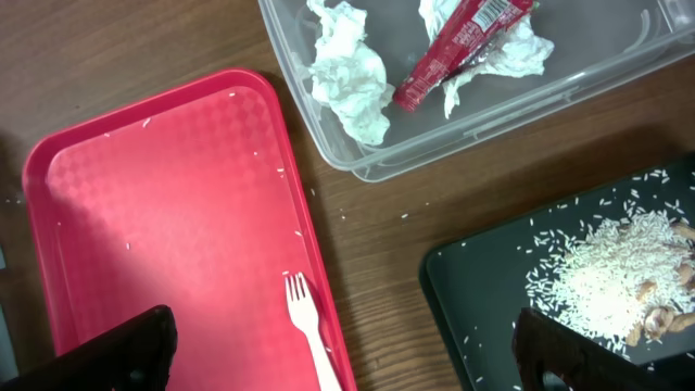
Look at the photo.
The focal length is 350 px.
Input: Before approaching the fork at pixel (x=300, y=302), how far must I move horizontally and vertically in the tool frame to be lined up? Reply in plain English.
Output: In the gripper frame, pointing the fingers straight at the fork at pixel (x=300, y=302) calls for a shift of 1.7 inches to the left and 6.2 inches down.
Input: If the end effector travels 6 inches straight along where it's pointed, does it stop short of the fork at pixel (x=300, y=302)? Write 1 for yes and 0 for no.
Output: 1
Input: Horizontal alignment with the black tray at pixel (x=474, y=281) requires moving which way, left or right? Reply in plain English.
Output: Confirmed: right.
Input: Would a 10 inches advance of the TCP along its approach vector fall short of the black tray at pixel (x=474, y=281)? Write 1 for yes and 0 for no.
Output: 0
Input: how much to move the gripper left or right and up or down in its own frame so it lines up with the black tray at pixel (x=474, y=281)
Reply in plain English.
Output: You'd move 4.5 inches to the right and 5.1 inches down.
